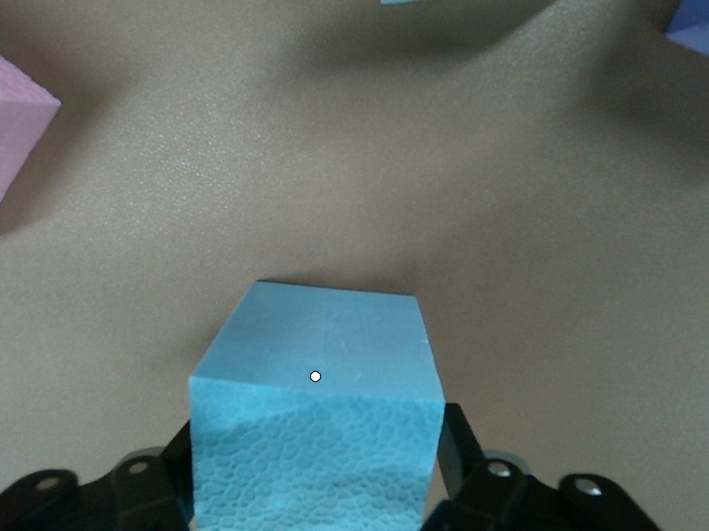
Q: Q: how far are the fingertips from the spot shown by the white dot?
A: 73 mm
